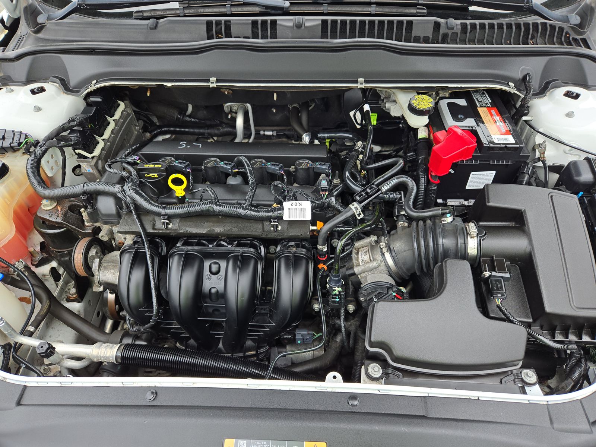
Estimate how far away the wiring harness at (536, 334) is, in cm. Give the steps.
Edge pixels: (496, 302), (576, 350)
Real size ≈ 13.5 cm
Size in pixels = sqrt((576 - 496)^2 + (350 - 302)^2) = 93 px
Focal length ≈ 400 px
Depth = focal length * real size / size in pixels = 400 * 13.5 / 93 = 58.1 cm
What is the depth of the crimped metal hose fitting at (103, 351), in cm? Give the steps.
Edge pixels: (89, 357), (120, 344)
Real size ≈ 5.5 cm
Size in pixels = sqrt((120 - 89)^2 + (357 - 344)^2) = 34 px
Depth = focal length * real size / size in pixels = 400 * 5.5 / 34 = 64.7 cm
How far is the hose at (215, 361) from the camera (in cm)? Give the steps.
Edge pixels: (116, 354), (315, 378)
Real size ≈ 32.3 cm
Size in pixels = sqrt((315 - 116)^2 + (378 - 354)^2) = 200 px
Depth = focal length * real size / size in pixels = 400 * 32.3 / 200 = 64.6 cm
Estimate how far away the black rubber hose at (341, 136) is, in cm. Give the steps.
Edge pixels: (317, 134), (361, 138)
Real size ≈ 9.8 cm
Size in pixels = sqrt((361 - 317)^2 + (138 - 134)^2) = 44 px
Depth = focal length * real size / size in pixels = 400 * 9.8 / 44 = 89.1 cm
